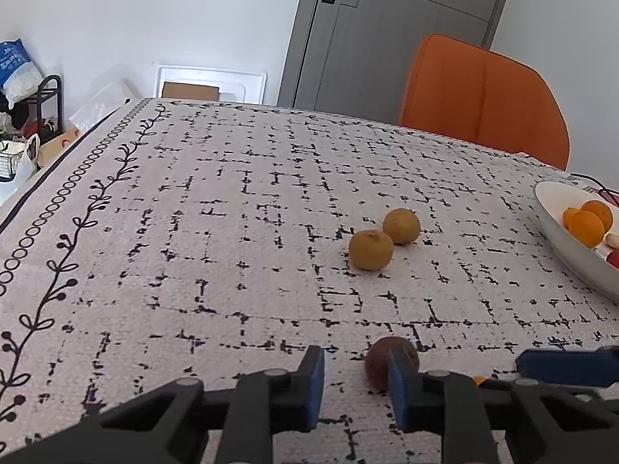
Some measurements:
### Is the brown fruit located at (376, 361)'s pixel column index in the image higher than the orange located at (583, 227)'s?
No

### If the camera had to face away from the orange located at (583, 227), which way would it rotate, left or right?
Left

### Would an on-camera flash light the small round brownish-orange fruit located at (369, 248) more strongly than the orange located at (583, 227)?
Yes

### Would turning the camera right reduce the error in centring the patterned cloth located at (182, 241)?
No

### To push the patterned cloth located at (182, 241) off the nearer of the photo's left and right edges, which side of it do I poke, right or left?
Right

